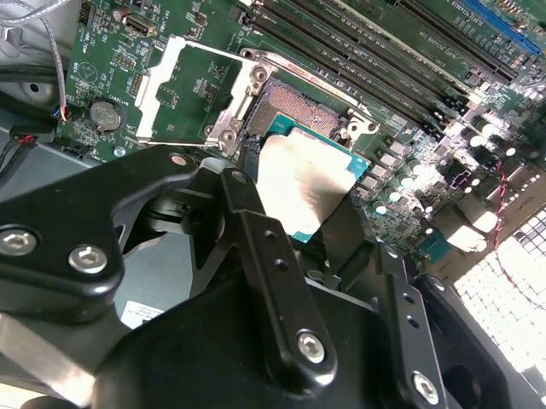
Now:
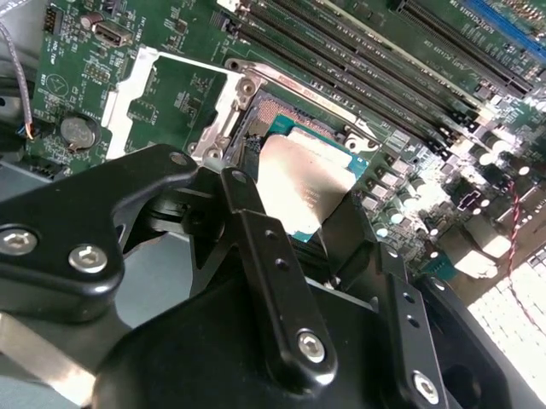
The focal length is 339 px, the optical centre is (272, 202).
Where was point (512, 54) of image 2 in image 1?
[499, 44]
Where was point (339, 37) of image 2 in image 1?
[343, 28]
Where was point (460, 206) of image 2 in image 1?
[452, 185]
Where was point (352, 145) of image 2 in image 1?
[354, 127]
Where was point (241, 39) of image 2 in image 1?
[254, 31]
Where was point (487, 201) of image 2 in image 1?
[477, 180]
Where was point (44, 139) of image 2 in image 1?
[74, 122]
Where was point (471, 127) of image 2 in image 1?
[462, 111]
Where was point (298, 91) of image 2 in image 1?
[305, 77]
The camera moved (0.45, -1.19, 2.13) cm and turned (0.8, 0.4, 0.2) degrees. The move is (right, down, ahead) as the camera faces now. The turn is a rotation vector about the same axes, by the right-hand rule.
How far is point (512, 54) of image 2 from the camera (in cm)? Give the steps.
In image 1: (499, 44)
Lens distortion: small
Without the rotation = (499, 44) rotated by (-0.8, -0.4, -0.2) degrees = (494, 50)
Parallax in x = 494 - 512 = -18 px
Pixels from centre = 494 - 272 = 222 px
Depth = (focal length * move right - pixels from centre * move ahead) / parallax = (339 * 0.45 - 222 * 2.13) / (-18) = (152.55 - 472.86) / (-18) = -320.31 / (-18) = 17.8 cm
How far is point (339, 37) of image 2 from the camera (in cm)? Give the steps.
In image 1: (343, 28)
Lens distortion: small
Without the rotation = (343, 28) rotated by (-0.8, -0.4, -0.2) degrees = (339, 34)
Parallax in y = 34 - 37 = -3 px, too small to triangulate
Estimated depth ~ 17.3 cm
